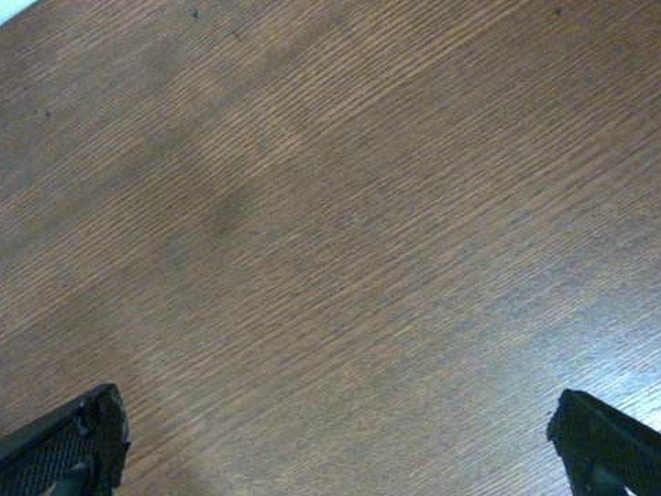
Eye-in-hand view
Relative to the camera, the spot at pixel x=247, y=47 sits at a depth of 23 centimeters.
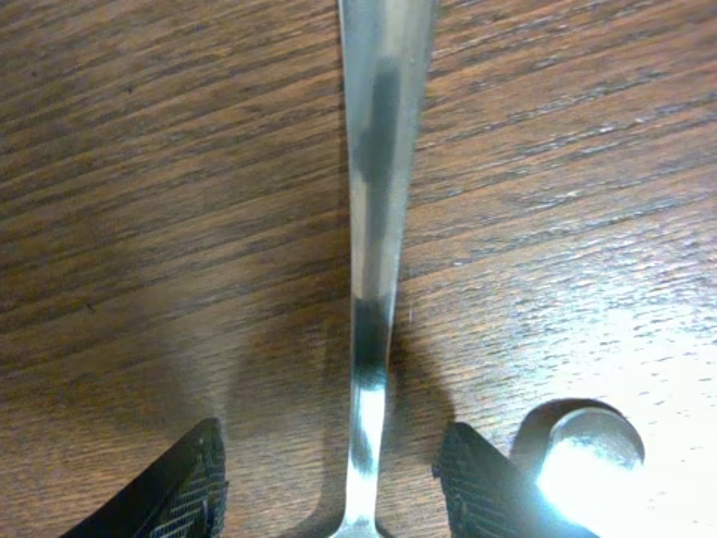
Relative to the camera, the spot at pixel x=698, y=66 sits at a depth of 8 centimeters.
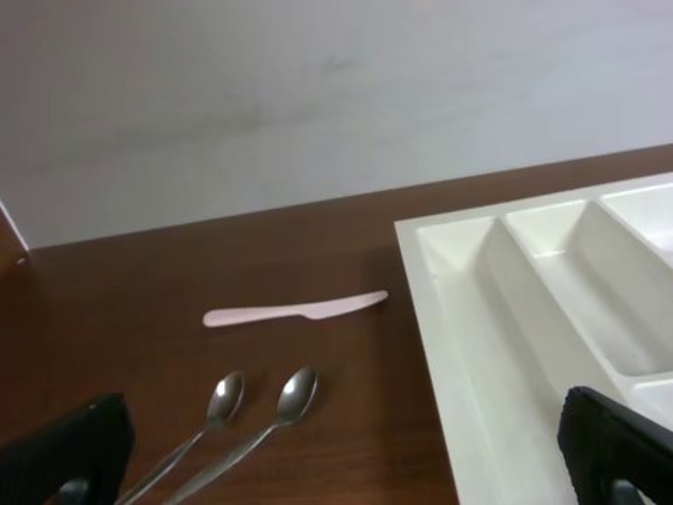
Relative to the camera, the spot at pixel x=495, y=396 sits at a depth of 30 centimeters.
